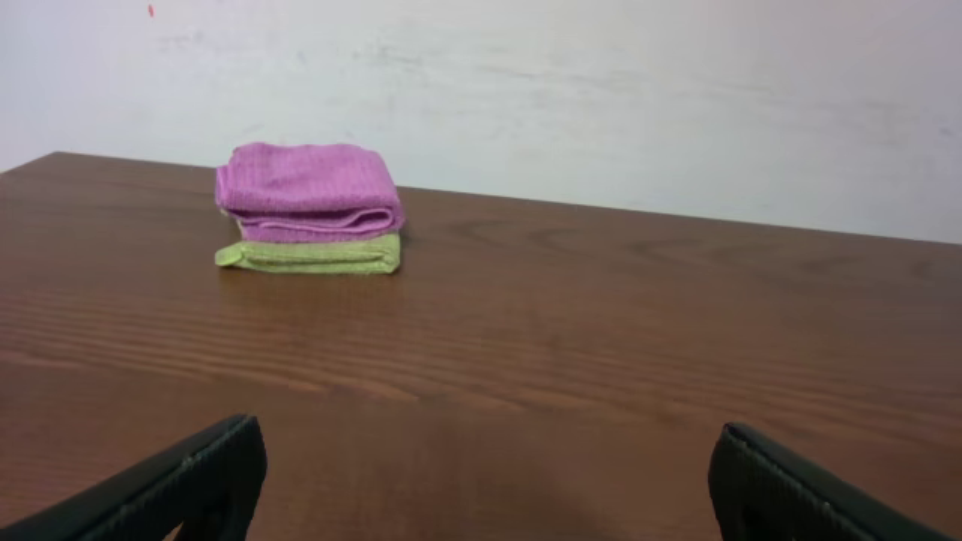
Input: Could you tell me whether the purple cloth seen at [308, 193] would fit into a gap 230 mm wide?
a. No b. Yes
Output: b.
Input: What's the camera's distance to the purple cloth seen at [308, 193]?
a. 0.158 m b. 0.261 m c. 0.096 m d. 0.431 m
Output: d.
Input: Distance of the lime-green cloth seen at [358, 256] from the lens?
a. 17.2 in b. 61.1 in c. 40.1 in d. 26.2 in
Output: a.
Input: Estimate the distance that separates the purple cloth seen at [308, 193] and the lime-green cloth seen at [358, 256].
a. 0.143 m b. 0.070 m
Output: b.
